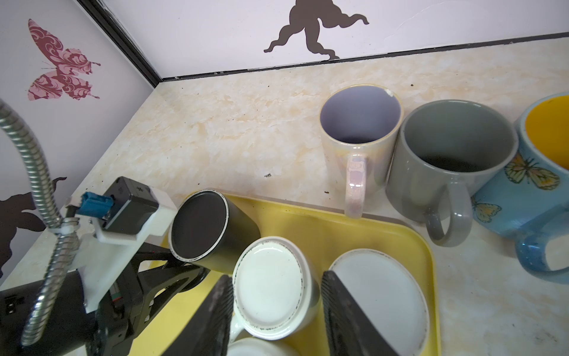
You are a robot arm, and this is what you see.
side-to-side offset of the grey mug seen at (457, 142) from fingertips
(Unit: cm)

About 19.9 centimeters right.

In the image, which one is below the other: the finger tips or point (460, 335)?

Point (460, 335) appears below the finger tips in the image.

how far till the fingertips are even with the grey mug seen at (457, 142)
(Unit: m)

0.141 meters.

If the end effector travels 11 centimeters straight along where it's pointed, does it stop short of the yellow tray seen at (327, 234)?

Yes.

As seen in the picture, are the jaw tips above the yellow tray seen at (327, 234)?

No.

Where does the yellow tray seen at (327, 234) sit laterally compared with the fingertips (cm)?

7.2 centimeters right or so.

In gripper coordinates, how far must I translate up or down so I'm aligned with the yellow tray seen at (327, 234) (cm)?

Move 10.9 centimeters down.

